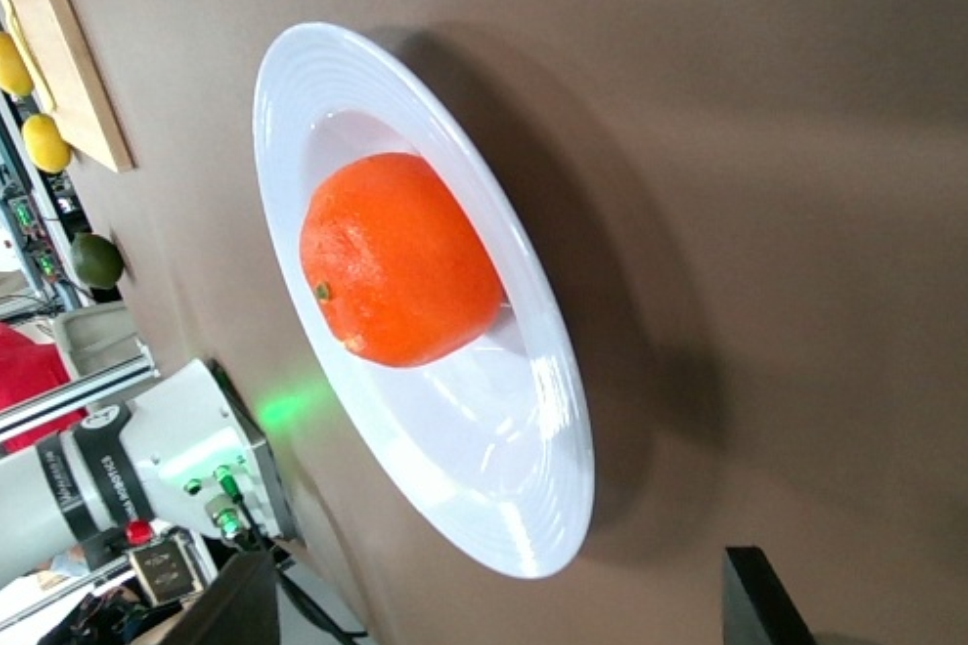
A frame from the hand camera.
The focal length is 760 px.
In this photo, would you say the orange at pixel (397, 257) is down or up from the plate at pixel (507, 477)?
up
Relative to the orange at pixel (397, 257), is the gripper on the right or the left in this photo?
right
